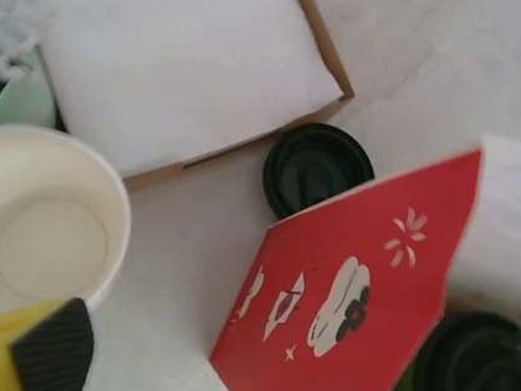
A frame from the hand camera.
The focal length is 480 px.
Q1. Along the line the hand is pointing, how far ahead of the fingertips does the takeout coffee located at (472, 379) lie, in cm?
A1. 11.9 centimeters

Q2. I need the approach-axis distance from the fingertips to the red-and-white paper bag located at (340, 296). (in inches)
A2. 2.9 inches

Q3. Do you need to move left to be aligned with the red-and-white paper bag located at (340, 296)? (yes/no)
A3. no

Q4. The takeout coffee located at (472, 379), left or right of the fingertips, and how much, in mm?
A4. right 97 millimeters

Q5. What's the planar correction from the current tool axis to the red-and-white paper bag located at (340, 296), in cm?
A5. right 1.4 centimeters and down 6.2 centimeters

